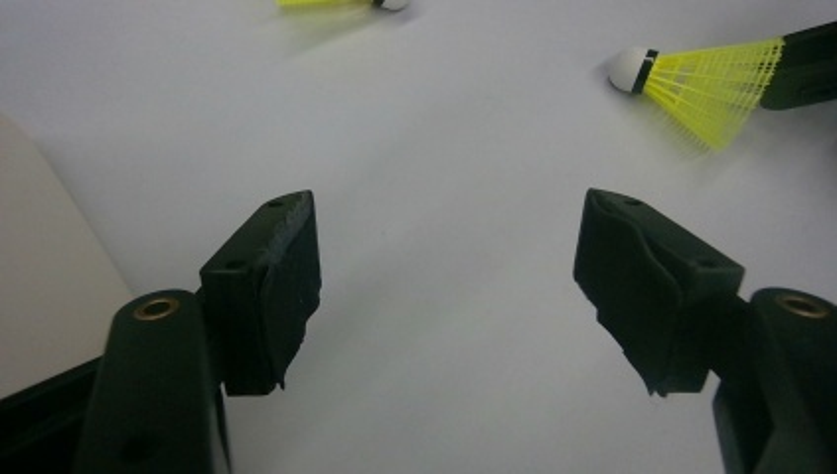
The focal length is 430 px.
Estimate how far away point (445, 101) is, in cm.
26.1
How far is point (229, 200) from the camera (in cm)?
22.1
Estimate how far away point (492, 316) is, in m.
0.22
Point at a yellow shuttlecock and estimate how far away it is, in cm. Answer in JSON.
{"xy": [705, 83], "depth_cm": 24.9}
